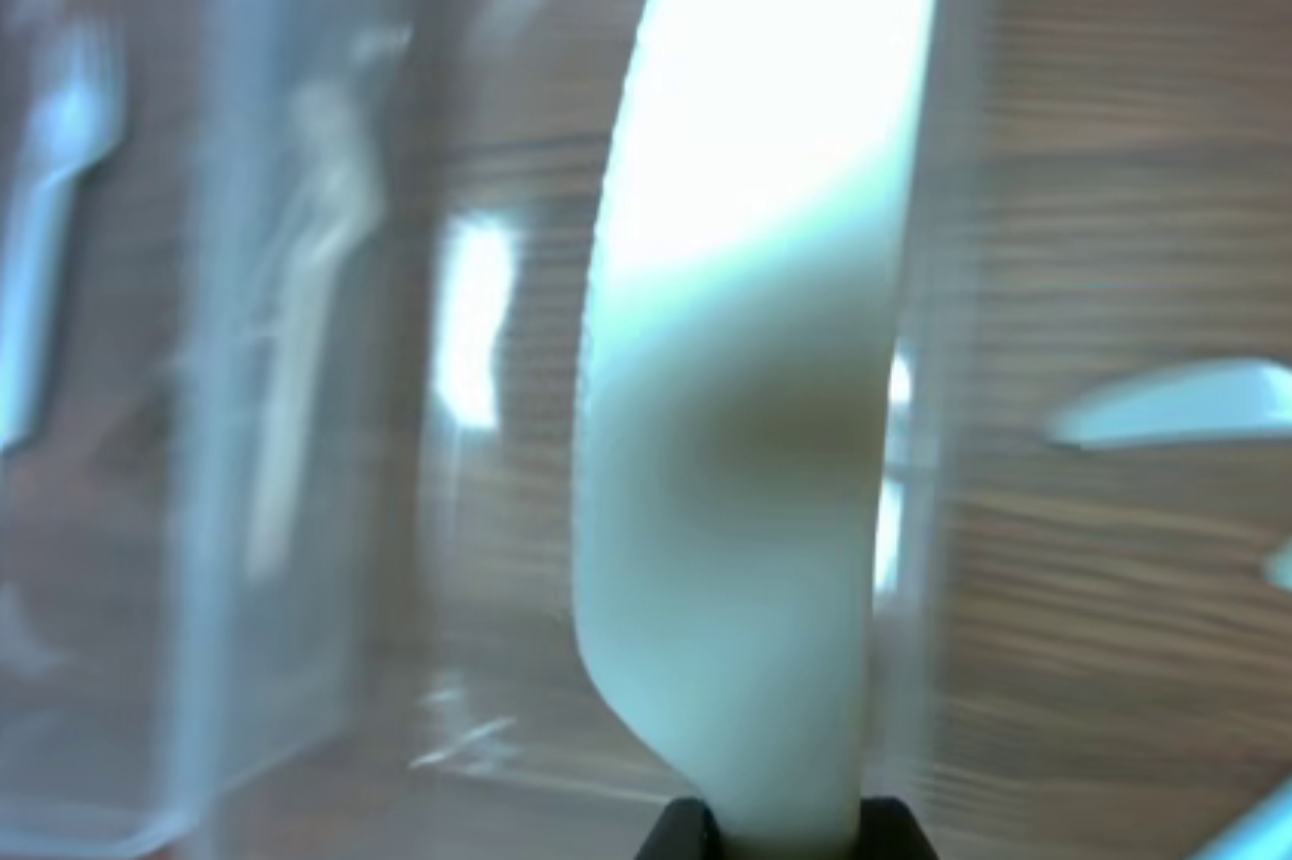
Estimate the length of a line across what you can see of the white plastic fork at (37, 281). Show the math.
Actual size ≈ 16.7 cm
Edge pixels: (0, 454), (94, 24)
Size in pixels = sqrt((94 - 0)^2 + (454 - 24)^2) = 440 px
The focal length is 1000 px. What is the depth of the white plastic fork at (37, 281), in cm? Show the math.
Distance = focal length * actual size / size in pixels = 1000 * 16.7 / 440 = 38.0 cm
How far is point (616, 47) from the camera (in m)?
0.340
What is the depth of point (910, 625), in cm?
32.7
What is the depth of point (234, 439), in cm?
36.4
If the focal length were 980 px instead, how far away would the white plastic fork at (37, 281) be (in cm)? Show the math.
Distance = focal length * actual size / size in pixels = 980 * 16.7 / 440 = 37.2 cm
